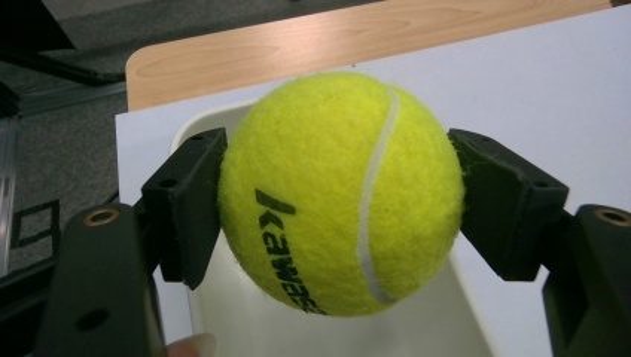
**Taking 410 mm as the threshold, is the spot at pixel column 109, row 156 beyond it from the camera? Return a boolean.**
True

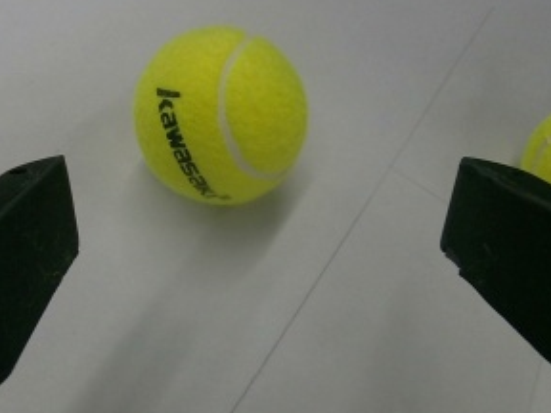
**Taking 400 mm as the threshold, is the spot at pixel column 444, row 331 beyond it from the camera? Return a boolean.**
False

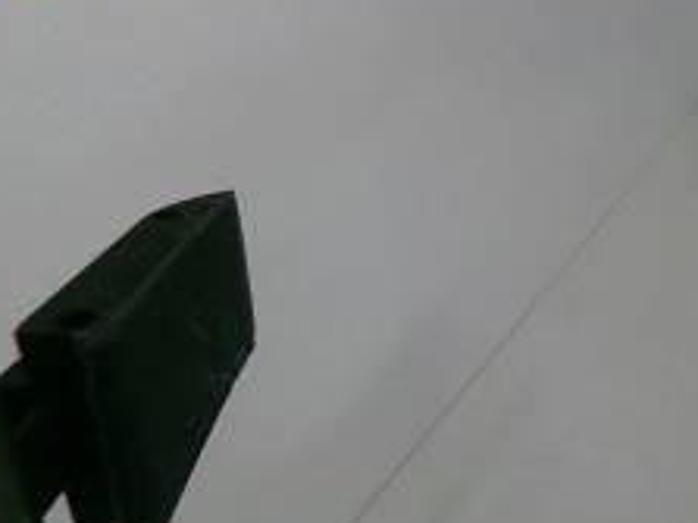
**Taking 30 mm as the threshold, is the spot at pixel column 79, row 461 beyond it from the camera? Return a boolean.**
True

